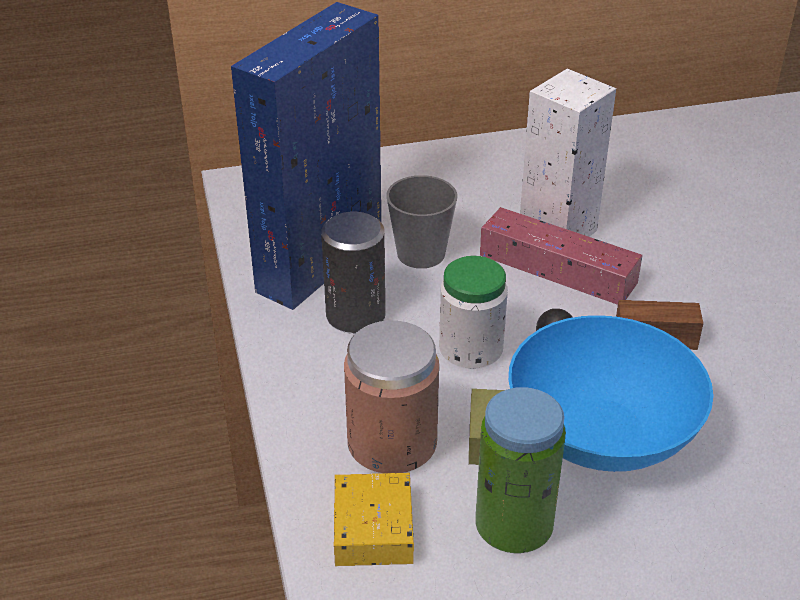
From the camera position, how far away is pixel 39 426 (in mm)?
2228

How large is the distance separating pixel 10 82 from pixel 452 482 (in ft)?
8.495

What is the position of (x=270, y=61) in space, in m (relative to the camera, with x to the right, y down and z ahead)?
(-0.127, -0.234, 1.124)

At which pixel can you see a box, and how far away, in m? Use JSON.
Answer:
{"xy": [560, 255], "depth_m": 1.289}

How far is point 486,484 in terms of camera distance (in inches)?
38.64

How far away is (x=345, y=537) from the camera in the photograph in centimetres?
99.9

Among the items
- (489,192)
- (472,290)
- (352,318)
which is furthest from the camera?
(489,192)

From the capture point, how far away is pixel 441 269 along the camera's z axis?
4.383 ft

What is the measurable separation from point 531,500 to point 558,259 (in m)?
0.394

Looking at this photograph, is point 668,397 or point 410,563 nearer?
point 410,563

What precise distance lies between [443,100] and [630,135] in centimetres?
27.0

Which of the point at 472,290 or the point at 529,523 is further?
the point at 472,290

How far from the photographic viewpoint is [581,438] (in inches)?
44.27

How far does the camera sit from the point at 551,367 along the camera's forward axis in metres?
1.167

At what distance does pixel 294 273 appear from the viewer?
4.110 ft

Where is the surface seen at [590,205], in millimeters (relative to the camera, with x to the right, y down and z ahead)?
(224, -111, 1348)

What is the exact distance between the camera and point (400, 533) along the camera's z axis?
1003 millimetres

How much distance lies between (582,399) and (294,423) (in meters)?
0.293
